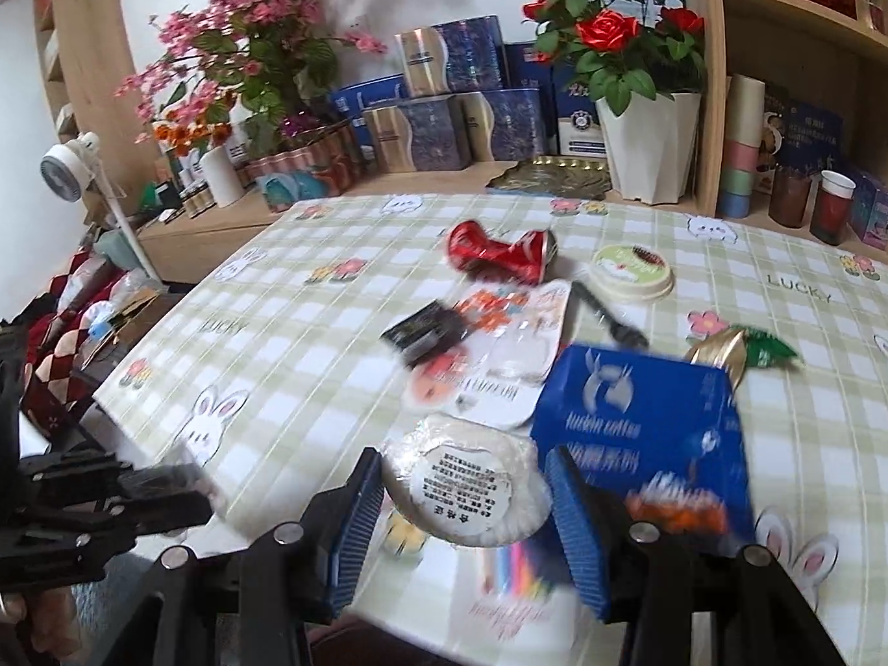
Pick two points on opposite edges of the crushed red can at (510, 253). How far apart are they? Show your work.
Physical size: about 10.1 cm
Edge pixels: (447, 245), (553, 259)
Apparent size = sqrt((553 - 447)^2 + (259 - 245)^2) = 107 px
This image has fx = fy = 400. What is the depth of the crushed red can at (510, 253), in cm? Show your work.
Distance = focal length * physical size / apparent size = 400 * 10.1 / 107 = 37.8 cm
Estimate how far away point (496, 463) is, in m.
0.11
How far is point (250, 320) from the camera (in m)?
0.44
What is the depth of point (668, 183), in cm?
52.0
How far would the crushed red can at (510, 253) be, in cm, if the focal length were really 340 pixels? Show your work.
Distance = focal length * physical size / apparent size = 340 * 10.1 / 107 = 32.1 cm
